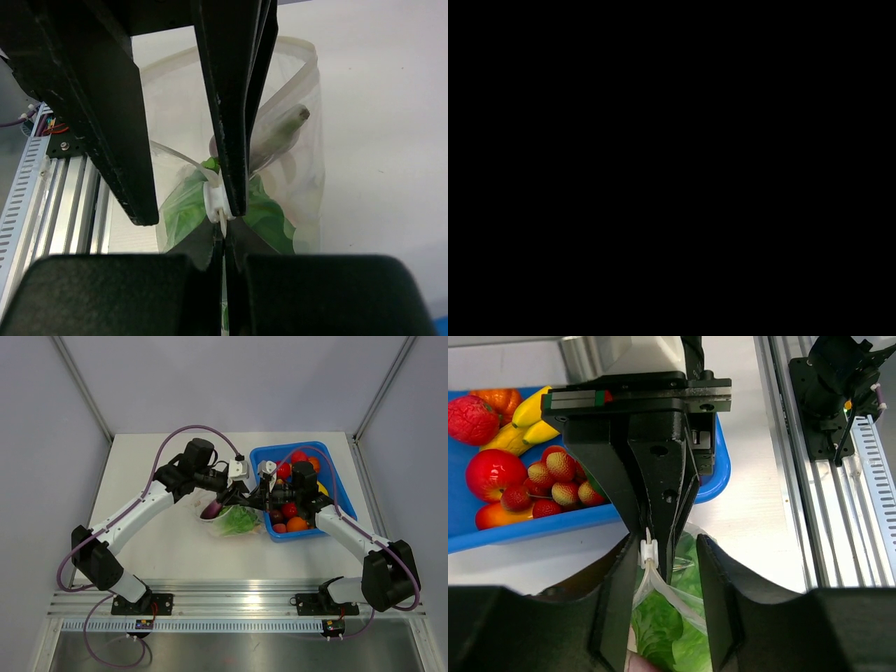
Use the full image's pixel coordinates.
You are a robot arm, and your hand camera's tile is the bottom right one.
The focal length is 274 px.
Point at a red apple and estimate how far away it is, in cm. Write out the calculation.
Position in the image: (494, 472)
Edges: (470, 491), (516, 455)
Apparent span = sqrt((516 - 470)^2 + (491 - 455)^2) = 58 px
Actual span ≈ 8.0 cm
Distance from the camera = focal length * actual span / apparent span = 274 * 8.0 / 58 = 37.8 cm
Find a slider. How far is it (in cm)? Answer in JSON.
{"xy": [649, 552], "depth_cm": 15.4}
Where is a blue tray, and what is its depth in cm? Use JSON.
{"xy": [722, 469], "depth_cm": 30.7}
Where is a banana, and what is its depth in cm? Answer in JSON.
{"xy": [518, 423], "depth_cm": 39.9}
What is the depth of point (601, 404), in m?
0.108
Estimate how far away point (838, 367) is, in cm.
34.1
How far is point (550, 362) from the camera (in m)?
0.060
